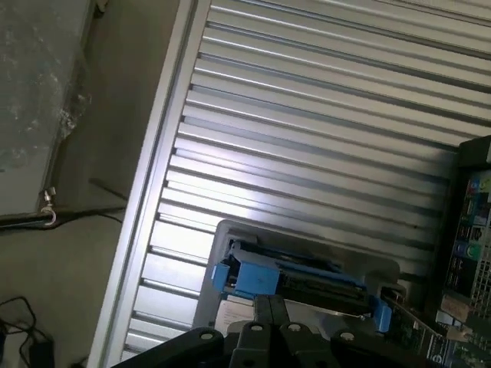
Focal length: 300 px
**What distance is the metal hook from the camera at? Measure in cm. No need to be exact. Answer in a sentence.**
It's about 43 cm away.

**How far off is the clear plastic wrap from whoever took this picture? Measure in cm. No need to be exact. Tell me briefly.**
Close to 104 cm.

